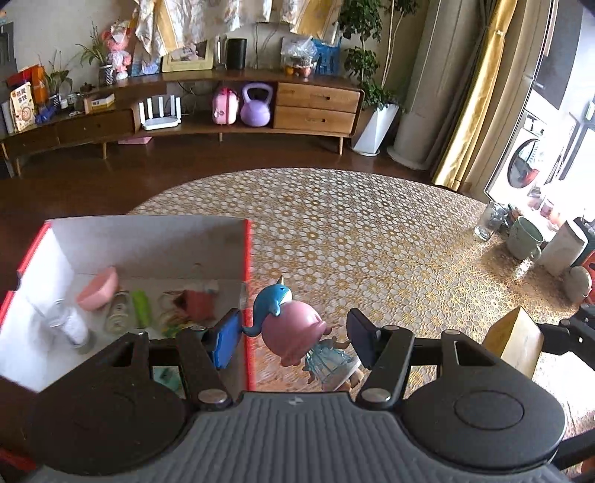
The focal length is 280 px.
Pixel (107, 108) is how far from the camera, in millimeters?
1224mm
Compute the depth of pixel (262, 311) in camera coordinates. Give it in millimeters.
146mm
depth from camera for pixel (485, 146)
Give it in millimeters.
1443mm
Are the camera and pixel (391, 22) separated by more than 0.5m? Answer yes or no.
Yes
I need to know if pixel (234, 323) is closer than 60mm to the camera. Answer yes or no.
No
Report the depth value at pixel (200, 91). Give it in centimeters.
156.7cm
